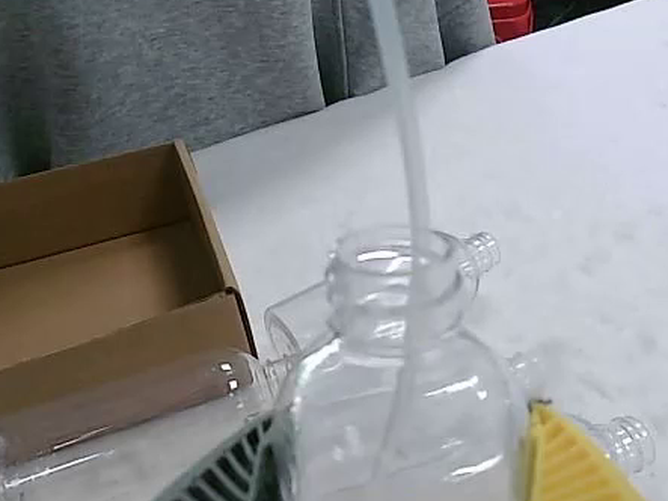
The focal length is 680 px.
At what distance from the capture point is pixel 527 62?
581 mm

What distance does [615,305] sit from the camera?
31.4 centimetres

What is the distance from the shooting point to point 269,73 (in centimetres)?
50.3

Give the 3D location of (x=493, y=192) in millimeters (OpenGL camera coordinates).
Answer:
(99, 36, -420)

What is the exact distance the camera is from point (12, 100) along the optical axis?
0.44 metres

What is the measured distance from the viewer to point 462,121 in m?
0.51

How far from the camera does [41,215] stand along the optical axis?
16.93 inches

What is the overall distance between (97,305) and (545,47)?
435mm

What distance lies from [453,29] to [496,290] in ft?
1.01

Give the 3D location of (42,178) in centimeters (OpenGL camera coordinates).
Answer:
(-17.2, 4.2, -41.9)

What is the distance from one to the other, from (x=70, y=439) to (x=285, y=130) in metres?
0.31

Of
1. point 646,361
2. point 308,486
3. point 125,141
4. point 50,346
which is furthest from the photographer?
point 125,141

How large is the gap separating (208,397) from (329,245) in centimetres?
12.7

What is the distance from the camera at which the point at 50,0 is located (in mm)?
421

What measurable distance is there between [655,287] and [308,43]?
306 millimetres

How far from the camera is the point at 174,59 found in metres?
0.47

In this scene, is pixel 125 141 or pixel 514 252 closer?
pixel 514 252

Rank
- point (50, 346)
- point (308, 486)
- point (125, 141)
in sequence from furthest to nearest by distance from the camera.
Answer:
1. point (125, 141)
2. point (50, 346)
3. point (308, 486)

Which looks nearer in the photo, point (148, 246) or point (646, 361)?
point (646, 361)

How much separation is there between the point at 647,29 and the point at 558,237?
33.1 cm

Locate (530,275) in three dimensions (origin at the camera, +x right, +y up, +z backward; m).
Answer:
(0.101, -0.013, -0.345)

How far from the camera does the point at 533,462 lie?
110 millimetres

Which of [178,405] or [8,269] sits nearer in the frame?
[178,405]
